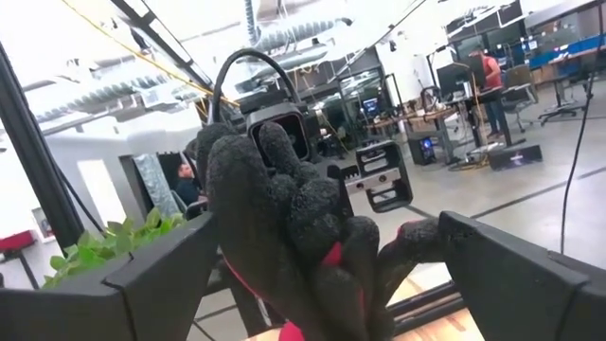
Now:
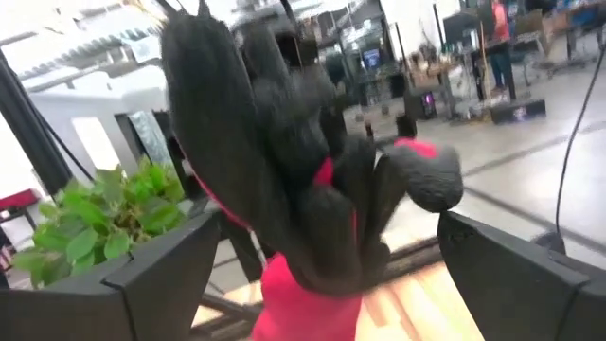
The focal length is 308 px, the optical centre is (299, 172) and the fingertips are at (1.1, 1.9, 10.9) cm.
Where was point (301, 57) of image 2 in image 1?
[305, 134]
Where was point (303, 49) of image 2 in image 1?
[306, 126]
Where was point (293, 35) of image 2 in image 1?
[296, 114]
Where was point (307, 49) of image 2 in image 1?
[310, 125]
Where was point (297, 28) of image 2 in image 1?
[301, 108]
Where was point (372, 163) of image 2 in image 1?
[376, 247]
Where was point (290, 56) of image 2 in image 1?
[295, 133]
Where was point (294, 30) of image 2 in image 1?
[298, 110]
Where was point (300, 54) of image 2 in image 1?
[304, 131]
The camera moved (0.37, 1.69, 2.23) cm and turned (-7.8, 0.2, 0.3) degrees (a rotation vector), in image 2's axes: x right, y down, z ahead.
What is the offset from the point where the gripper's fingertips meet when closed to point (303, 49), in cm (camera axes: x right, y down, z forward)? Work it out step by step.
Match in image 1: (306, 126)
Lens distortion: small
With the camera's turn undone = (306, 126) rotated by (7.8, -0.2, -0.3) degrees = (305, 82)
Disparity in y = 82 − 49 = 33 px
Pixels from centre = 82 − 172 = -90 px
Depth = (focal length × move down − pixels from centre × move ahead) ÷ disparity = (308 × 1.69 − (-90) × 2.23) ÷ 33 = (520.52 − (-200.7)) ÷ 33 = 721.22 ÷ 33 = 21.9 cm
Right of the camera = (x − centre x) × depth ÷ focal length = (303 − 299) × 21.9 ÷ 308 = 0.3 cm
Down from the camera = (y − centre y) × depth ÷ focal length = (49 − 172) × 21.9 ÷ 308 = -8.7 cm
From the fingertips = (right, down, depth) − fingertips = (0.3, -8.7, 21.9) − (1.1, 1.9, 10.9) = (-0.8, -10.6, 11.0) cm
Between the fingers? no
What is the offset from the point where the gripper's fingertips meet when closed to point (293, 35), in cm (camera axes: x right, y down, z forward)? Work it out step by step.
Match in image 1: (296, 114)
Lens distortion: small
With the camera's turn undone = (296, 114) rotated by (7.8, -0.2, -0.3) degrees = (294, 69)
Disparity in y = 69 − 35 = 34 px
Pixels from centre = 69 − 172 = -103 px
Depth = (focal length × move down − pixels from centre × move ahead) ÷ disparity = (308 × 1.69 − (-103) × 2.23) ÷ 34 = (520.52 − (-229.69)) ÷ 34 = 750.21 ÷ 34 = 22.1 cm
Right of the camera = (x − centre x) × depth ÷ focal length = (293 − 299) × 22.1 ÷ 308 = -0.4 cm
Down from the camera = (y − centre y) × depth ÷ focal length = (35 − 172) × 22.1 ÷ 308 = -9.8 cm
From the fingertips = (right, down, depth) − fingertips = (-0.4, -9.8, 22.1) − (1.1, 1.9, 10.9) = (-1.5, -11.7, 11.2) cm
Between the fingers? no
